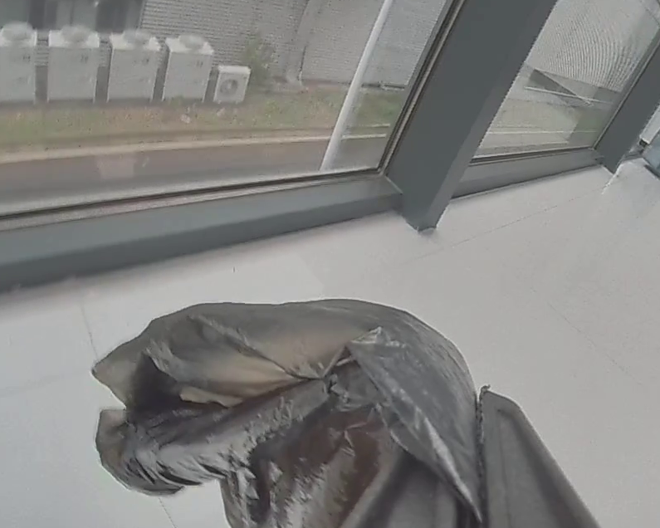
Between point x=256, y=148 and point x=602, y=270, the object deeper in the scene is point x=602, y=270.
The estimated depth of point x=429, y=42 from the camera is 75.0 cm.
Measured from the camera, the farther of point x=413, y=196 and point x=90, y=102 is point x=413, y=196.
As for point x=654, y=48 and point x=217, y=258, the farther away is point x=654, y=48.
Point x=413, y=196 lies at a distance from point x=256, y=148 of about 35.5 cm.
